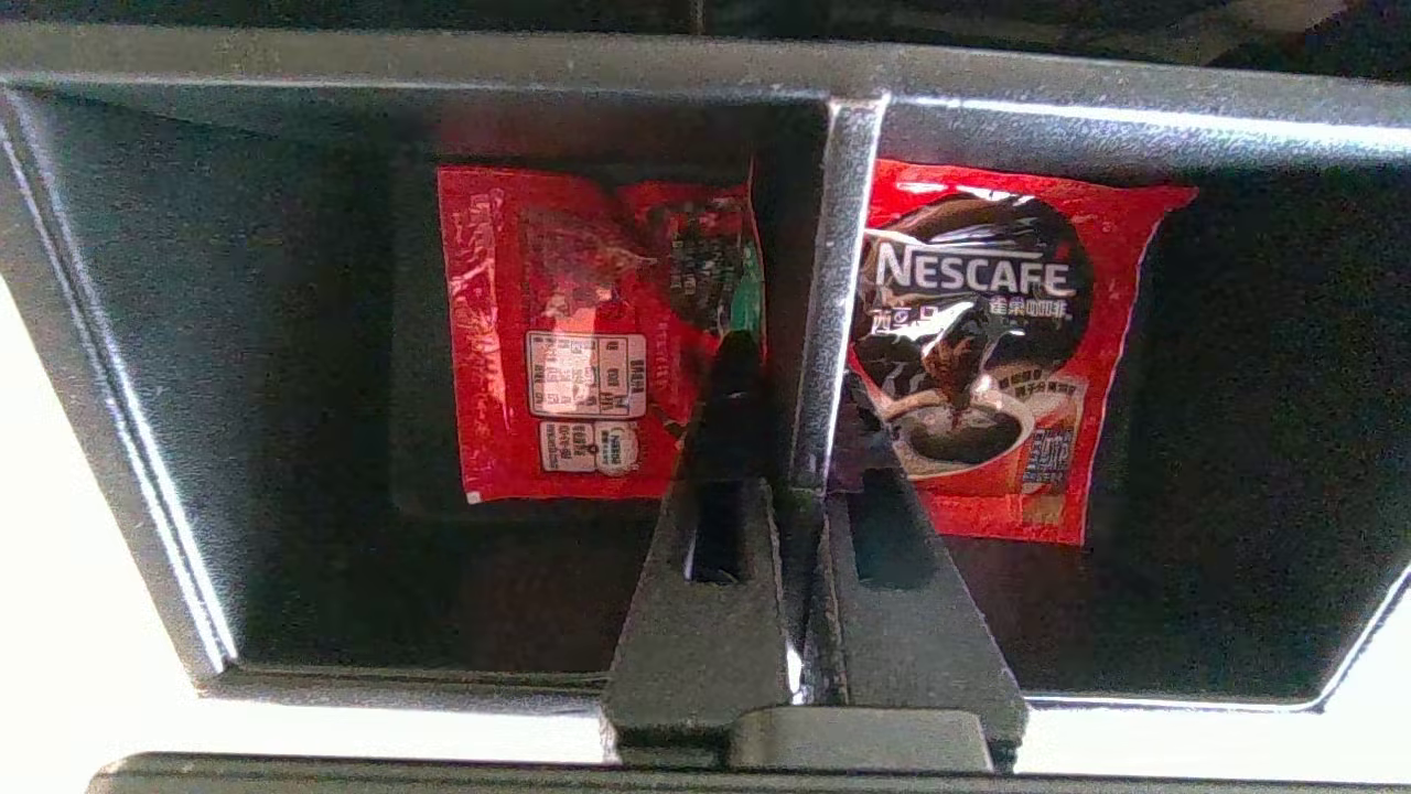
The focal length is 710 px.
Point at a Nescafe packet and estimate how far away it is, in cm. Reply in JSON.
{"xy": [604, 279], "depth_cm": 12.4}
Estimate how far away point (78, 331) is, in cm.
7.4
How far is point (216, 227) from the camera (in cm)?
9.0
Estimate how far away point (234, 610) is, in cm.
9.7
